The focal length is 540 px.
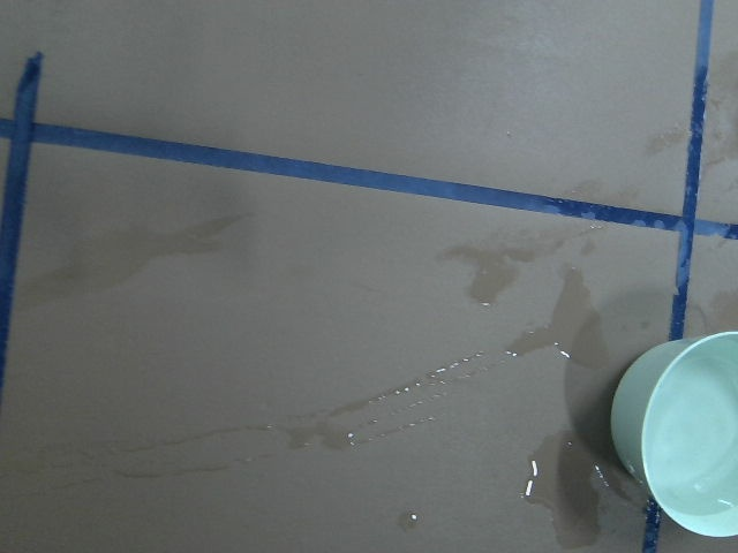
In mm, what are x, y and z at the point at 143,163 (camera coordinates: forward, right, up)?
(289, -122, 63)

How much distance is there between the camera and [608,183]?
0.340 m

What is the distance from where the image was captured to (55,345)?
0.282 meters

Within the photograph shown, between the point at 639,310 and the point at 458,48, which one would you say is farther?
the point at 639,310

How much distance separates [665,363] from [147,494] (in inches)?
11.73

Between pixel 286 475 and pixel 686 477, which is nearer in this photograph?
pixel 286 475

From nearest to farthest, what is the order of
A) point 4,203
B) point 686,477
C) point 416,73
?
point 4,203, point 416,73, point 686,477

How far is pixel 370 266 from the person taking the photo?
0.313 metres

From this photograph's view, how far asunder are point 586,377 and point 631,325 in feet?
0.148

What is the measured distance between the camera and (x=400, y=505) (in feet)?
1.045

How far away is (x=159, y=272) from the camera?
29.2cm

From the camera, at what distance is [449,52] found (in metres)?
0.320

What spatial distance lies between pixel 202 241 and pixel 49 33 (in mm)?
133

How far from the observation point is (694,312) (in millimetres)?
354

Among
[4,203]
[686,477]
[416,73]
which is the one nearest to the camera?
[4,203]

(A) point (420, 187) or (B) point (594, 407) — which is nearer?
(A) point (420, 187)

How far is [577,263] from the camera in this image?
337mm

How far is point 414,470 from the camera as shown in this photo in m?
0.320

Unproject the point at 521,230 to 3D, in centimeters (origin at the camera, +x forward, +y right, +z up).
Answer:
(33.0, 9.4, 3.0)

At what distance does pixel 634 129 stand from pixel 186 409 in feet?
1.057

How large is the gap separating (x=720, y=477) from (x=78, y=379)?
0.388 meters

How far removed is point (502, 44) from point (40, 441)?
1.130ft

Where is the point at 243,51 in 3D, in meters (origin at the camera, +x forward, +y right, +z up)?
(0.298, -0.070, 0.127)
